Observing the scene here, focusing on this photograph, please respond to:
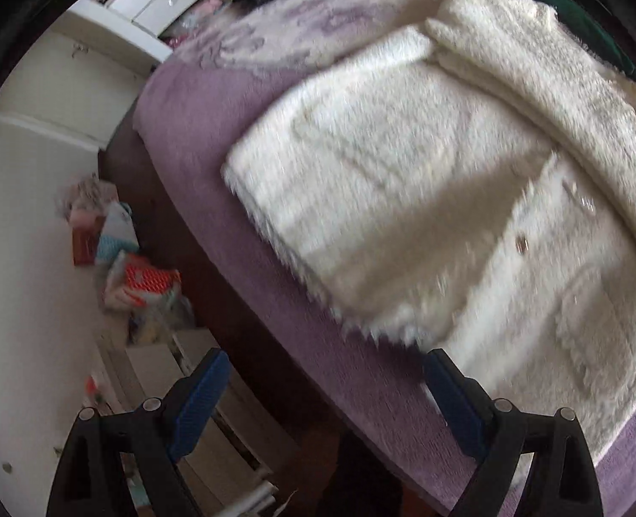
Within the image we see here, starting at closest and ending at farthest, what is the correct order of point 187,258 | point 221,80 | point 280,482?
point 221,80, point 280,482, point 187,258

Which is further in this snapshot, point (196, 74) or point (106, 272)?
point (106, 272)

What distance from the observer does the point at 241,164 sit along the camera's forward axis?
0.771 feet

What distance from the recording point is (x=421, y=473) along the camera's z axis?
0.171 metres

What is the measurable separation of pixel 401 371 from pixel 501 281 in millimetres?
110

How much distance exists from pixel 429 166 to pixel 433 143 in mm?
26

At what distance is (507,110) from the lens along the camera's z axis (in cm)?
17.6

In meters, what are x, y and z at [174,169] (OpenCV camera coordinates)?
(-0.228, -0.146, 0.353)

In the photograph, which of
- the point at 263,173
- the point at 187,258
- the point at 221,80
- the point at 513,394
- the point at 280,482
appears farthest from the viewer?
the point at 187,258

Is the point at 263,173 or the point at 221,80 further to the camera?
the point at 221,80

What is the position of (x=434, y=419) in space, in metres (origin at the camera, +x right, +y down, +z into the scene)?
(0.102, 0.139, 0.177)

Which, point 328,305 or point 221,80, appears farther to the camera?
point 221,80

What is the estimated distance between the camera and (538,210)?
0.480ft

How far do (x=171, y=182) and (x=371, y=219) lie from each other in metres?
0.328

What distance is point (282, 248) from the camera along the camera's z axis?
0.743ft

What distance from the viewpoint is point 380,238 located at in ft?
0.634

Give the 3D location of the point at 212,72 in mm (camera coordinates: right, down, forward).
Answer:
(-198, -354, 366)

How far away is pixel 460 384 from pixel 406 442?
0.166 metres

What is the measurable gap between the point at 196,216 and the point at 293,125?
0.173 m

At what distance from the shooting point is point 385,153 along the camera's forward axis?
206 millimetres

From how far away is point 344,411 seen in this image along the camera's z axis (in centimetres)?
21.1

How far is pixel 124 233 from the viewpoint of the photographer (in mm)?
1027

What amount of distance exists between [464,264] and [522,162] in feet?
0.397
